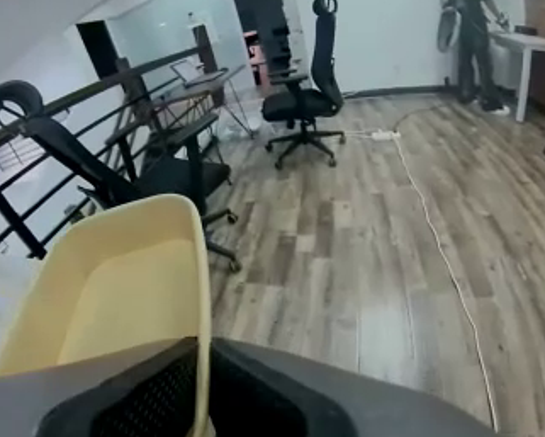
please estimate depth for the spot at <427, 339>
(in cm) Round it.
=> 83
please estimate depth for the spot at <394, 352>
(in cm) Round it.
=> 81
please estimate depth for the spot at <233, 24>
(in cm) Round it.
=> 386
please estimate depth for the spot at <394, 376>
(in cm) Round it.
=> 75
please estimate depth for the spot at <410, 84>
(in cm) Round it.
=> 281
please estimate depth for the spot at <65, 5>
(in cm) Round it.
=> 229
